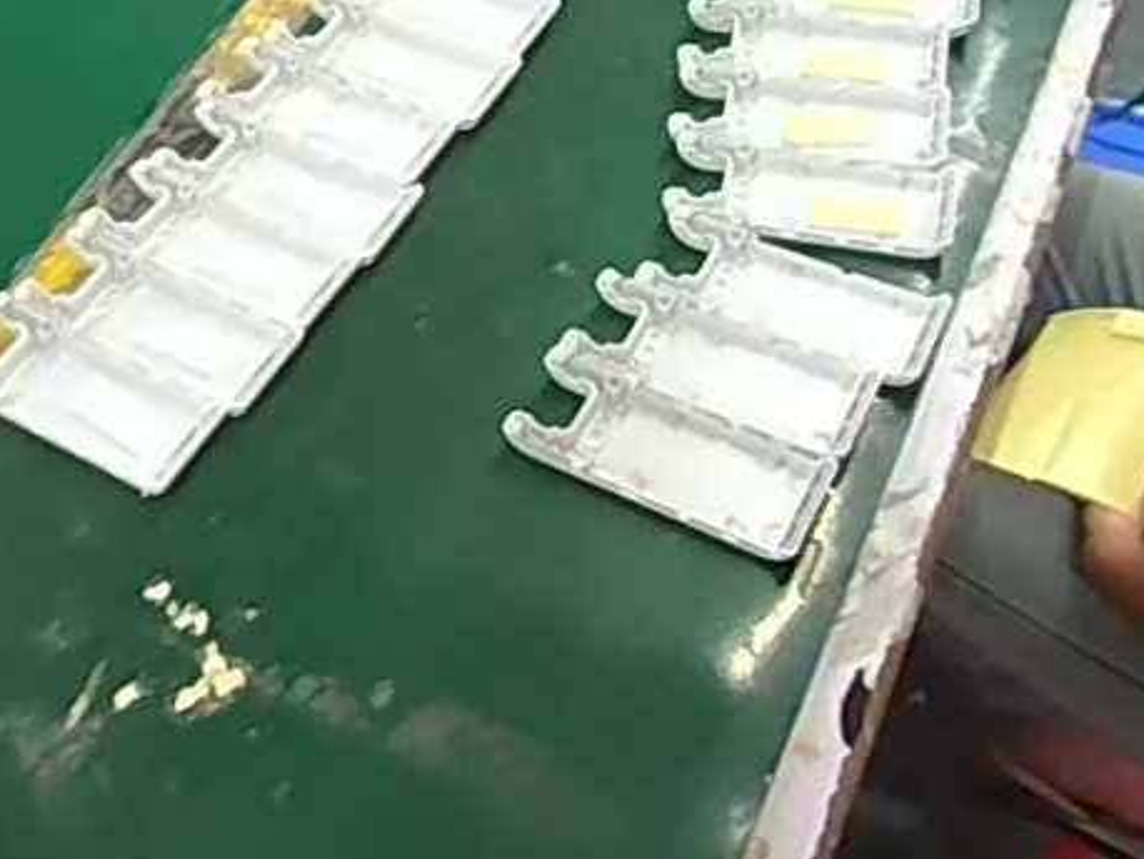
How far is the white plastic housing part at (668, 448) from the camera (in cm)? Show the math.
Opposite edges: (515, 410), (799, 555)
True span ≈ 10.6 cm
Span in the image = √((799 - 515)² + (555 - 410)²) = 319 px
Focal length ≈ 1390 px
Depth = focal length · true span / span in the image = 1390 · 10.6 / 319 = 46.2 cm
